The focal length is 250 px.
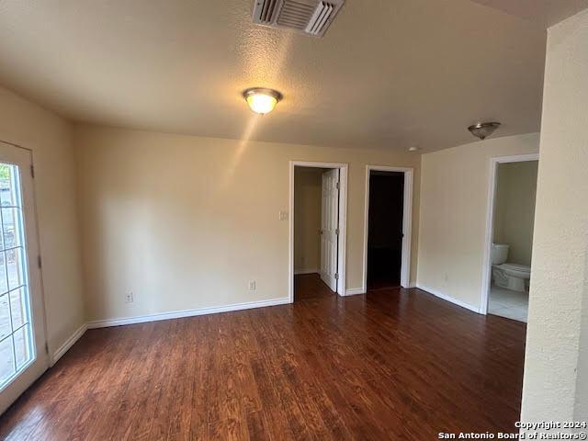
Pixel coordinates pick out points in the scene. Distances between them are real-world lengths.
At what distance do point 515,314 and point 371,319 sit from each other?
6.46 feet

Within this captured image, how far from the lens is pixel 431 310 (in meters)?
3.53

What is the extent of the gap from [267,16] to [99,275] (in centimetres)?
323

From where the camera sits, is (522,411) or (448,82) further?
(448,82)

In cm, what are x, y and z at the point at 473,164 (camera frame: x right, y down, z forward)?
(247, -76, 350)

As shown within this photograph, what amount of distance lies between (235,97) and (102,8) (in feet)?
3.31

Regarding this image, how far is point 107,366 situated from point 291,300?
2.22 m

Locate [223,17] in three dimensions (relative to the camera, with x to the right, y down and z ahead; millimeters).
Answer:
(-316, -912, 1146)

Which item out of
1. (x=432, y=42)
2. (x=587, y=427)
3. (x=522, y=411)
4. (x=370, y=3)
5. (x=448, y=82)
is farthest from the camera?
(x=448, y=82)

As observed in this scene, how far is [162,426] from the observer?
170cm

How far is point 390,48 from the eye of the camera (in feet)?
4.42

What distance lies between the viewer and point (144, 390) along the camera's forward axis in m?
2.03

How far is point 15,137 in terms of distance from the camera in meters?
1.95

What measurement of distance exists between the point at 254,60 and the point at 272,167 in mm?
2096

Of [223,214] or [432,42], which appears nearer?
[432,42]

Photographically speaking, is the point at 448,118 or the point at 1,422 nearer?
the point at 1,422

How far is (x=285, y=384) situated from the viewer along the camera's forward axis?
83.0 inches

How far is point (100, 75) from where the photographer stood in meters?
1.68

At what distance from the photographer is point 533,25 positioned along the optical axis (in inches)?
45.6

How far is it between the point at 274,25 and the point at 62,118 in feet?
8.75

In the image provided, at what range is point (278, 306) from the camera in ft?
12.0

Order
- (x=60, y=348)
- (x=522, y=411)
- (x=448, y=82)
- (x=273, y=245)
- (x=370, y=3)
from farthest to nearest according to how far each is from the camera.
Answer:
(x=273, y=245)
(x=60, y=348)
(x=448, y=82)
(x=370, y=3)
(x=522, y=411)

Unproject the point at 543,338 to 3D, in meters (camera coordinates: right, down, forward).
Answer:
(0.73, 0.35, 0.75)
